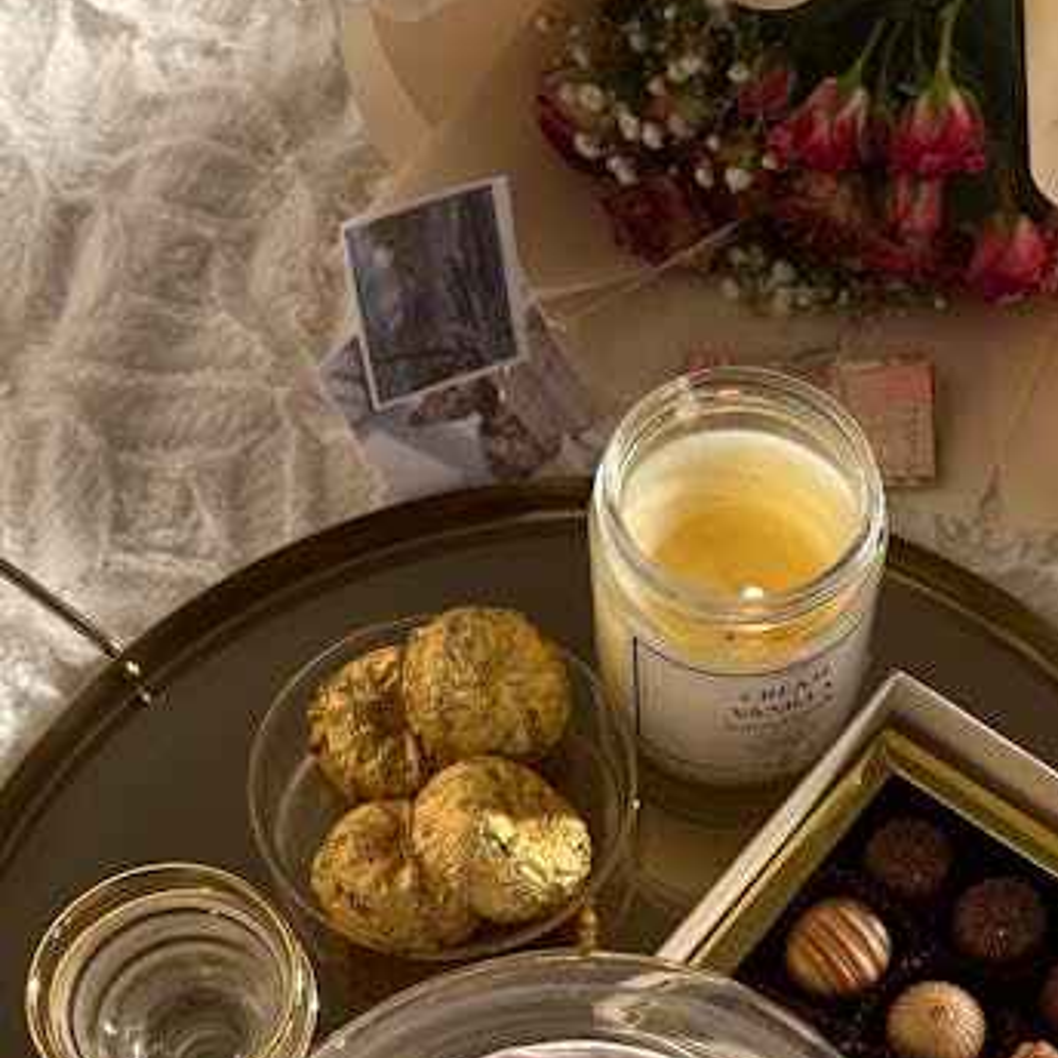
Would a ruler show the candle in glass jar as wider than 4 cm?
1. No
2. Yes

2

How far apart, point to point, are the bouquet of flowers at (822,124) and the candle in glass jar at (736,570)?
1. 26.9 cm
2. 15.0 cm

2

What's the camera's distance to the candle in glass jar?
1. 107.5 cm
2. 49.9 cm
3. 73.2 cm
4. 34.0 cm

1

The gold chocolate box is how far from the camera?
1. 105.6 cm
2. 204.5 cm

1

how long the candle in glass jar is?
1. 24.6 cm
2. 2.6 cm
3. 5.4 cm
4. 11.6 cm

4

